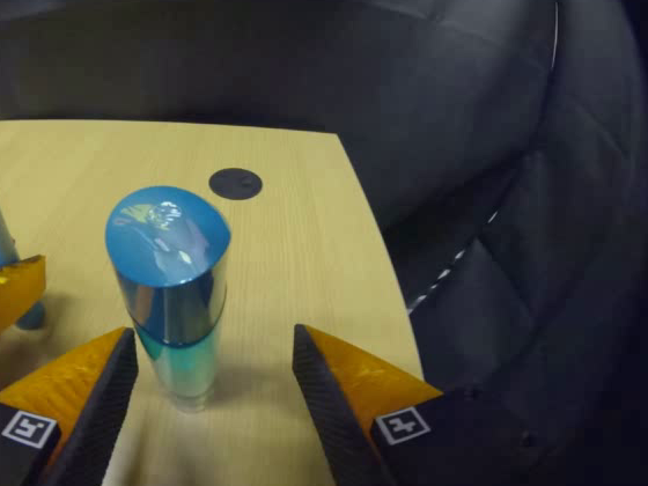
For this image, determine the depth of the point at [322, 43].
Answer:
466 millimeters
For this image, determine the depth of the point at [286, 91].
Answer:
517 millimeters
For this image, determine the depth of the point at [422, 395].
Answer:
108 millimeters
